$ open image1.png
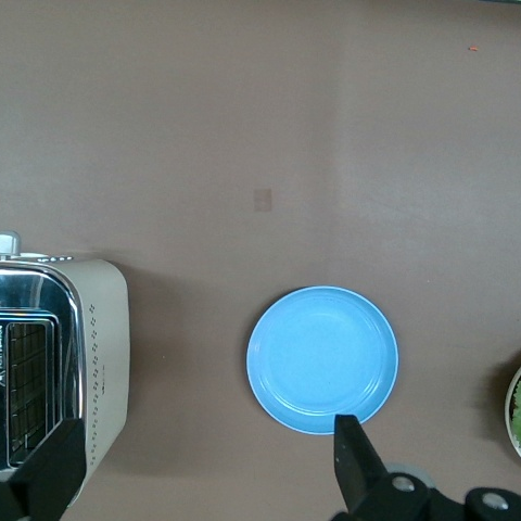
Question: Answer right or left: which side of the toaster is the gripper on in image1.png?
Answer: right

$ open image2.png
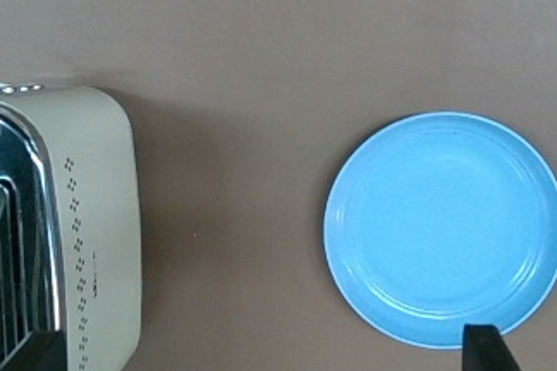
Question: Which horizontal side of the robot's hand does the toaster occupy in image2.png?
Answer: left

